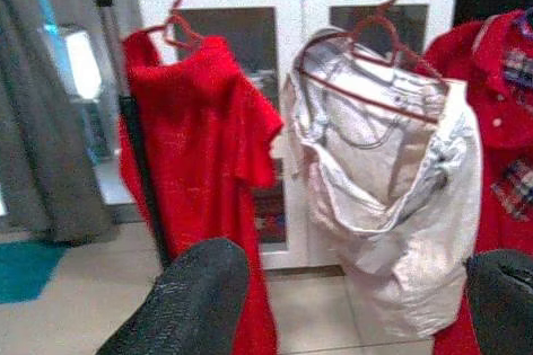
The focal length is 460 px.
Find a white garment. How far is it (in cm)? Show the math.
Pixel: (393, 179)
Endpoints: (364, 61), (437, 329)
Apparent span = √((437 - 364)² + (329 - 61)²) = 278 px
Real span ≈ 47.8 cm
Distance from the camera = focal length × real span / apparent span = 460 × 47.8 / 278 = 79.1 cm
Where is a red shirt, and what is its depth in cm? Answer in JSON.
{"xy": [210, 124], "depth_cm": 61.8}
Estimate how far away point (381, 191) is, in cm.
74.6
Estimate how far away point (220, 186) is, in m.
0.667
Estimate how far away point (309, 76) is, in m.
0.726
